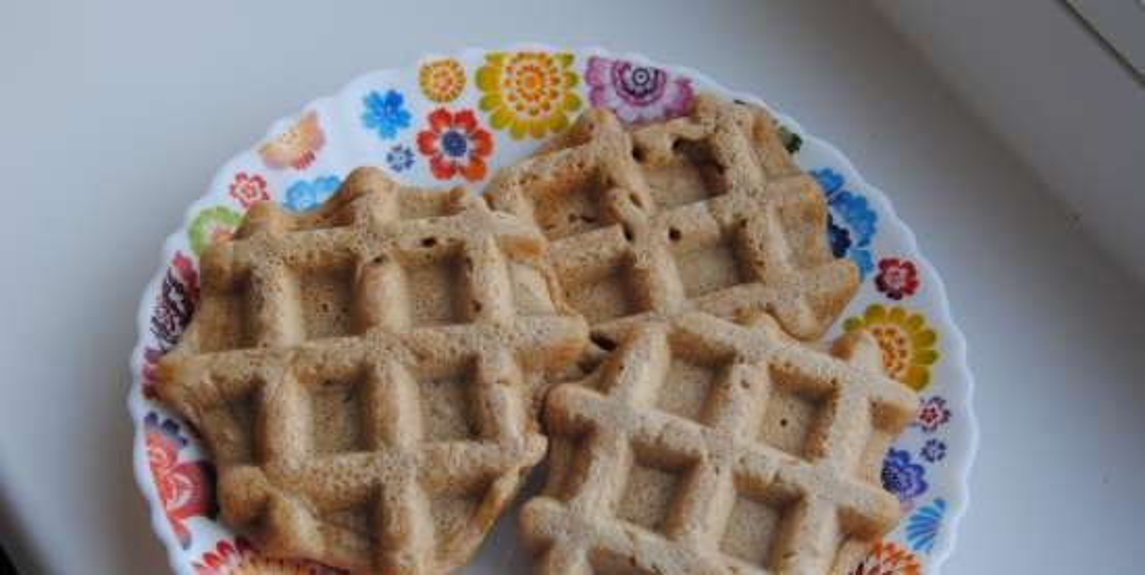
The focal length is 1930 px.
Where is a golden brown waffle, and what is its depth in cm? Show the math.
Pixel: (681, 221)
Edges: (494, 180), (856, 271)
Size in the image = sqrt((856 - 494)^2 + (271 - 180)^2) = 373 px
Actual size: about 10.5 cm
Depth = focal length * actual size / size in the image = 1930 * 10.5 / 373 = 54.3 cm
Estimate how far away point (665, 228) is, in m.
0.537
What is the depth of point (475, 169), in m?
0.566
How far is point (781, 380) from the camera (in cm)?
51.7
